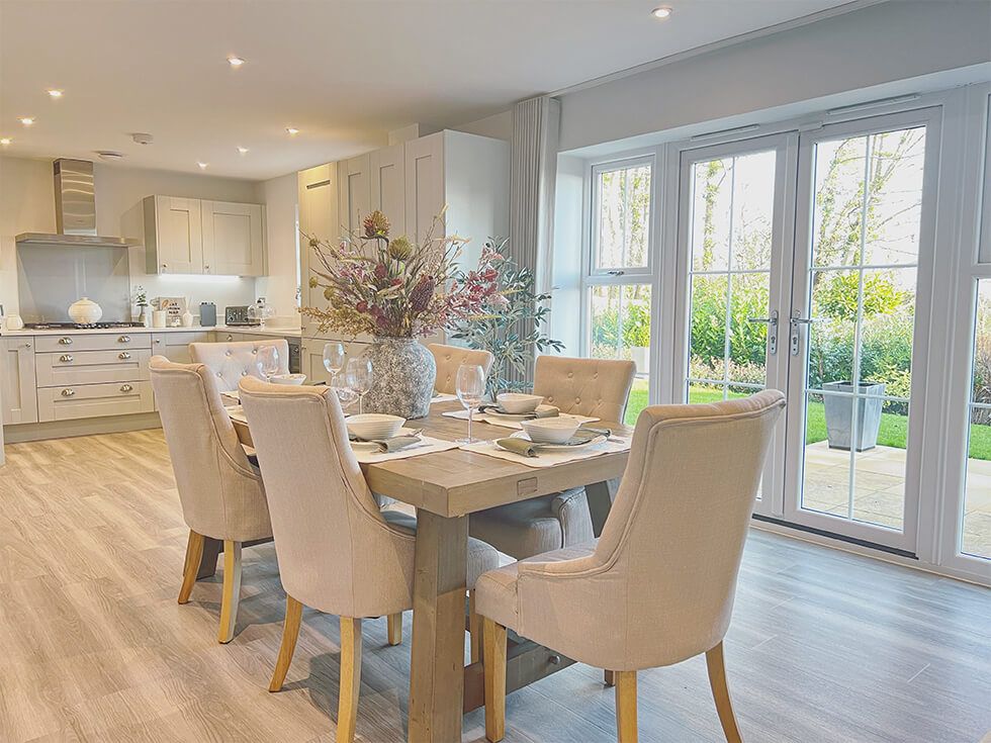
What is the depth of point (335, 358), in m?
2.635
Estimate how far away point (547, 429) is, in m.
2.068
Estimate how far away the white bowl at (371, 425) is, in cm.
213.3
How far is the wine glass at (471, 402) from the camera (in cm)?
222.3
